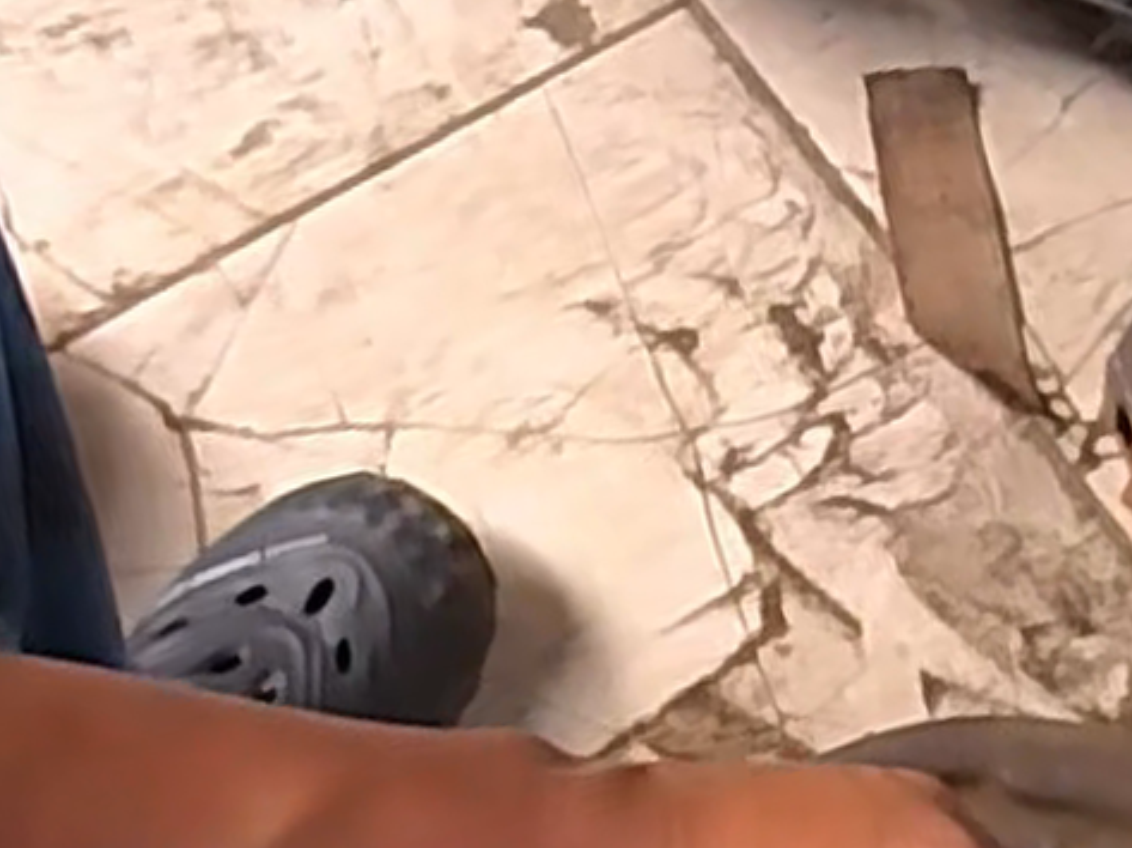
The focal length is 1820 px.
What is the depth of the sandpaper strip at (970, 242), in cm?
79.9
